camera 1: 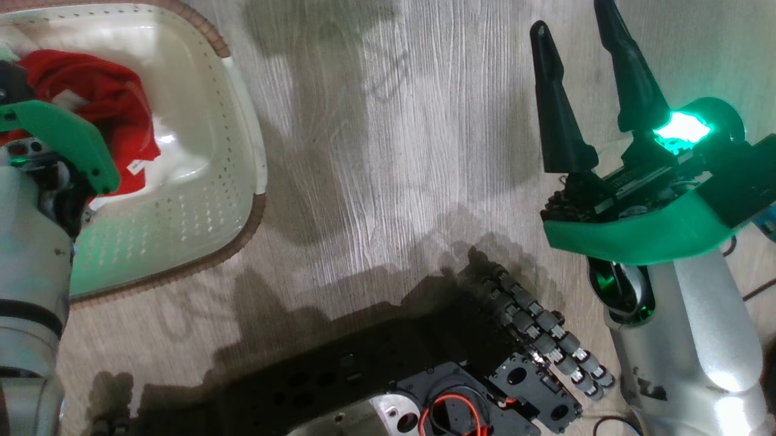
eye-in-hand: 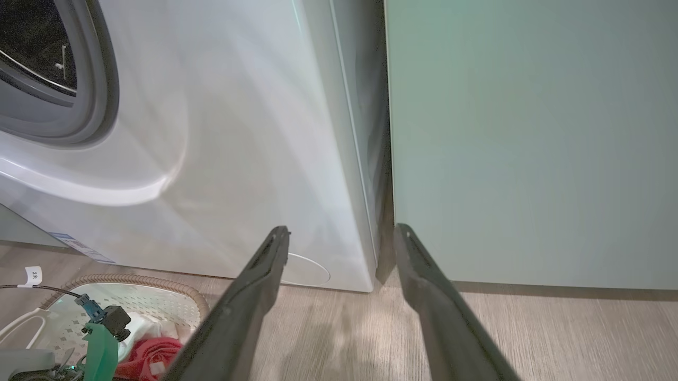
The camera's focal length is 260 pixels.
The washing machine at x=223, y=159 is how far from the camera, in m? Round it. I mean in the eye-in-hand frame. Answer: 0.21
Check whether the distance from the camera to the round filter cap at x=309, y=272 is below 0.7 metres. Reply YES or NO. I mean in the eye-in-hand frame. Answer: YES
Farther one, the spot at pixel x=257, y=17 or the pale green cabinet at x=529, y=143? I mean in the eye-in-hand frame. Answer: pale green cabinet at x=529, y=143
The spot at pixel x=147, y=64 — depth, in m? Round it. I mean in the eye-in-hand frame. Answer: 0.17
